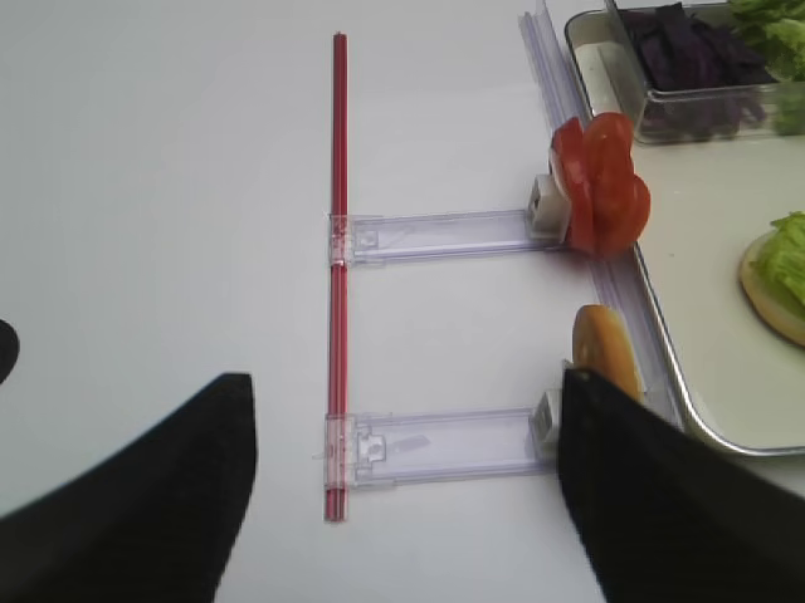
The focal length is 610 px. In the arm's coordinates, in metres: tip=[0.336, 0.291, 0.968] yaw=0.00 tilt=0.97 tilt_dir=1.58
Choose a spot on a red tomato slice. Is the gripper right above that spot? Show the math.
Red tomato slice: pixel (569, 166)
Spot straight below the gripper: (409, 578)
Gap right in the picture: about 0.096 m
Gap up in the picture: about 0.206 m
Picture right, in the arm's axes = (cos(yaw), sin(yaw)) = (cos(0.00), sin(0.00)) = (1.000, 0.000)
Picture up, in the arm's axes = (-sin(yaw), cos(yaw)) = (0.000, 1.000)
Move = gap right * picture right + gap up * picture up = 0.096 * (1.000, 0.000) + 0.206 * (0.000, 1.000) = (0.096, 0.206) m
Target = tip + move = (0.336, 0.291) + (0.096, 0.206) = (0.432, 0.497) m
Distance to move = sqrt(0.096^2 + 0.206^2) = 0.227 m
Lined up (within 0.02 m)? 0.227 >= 0.02, so no
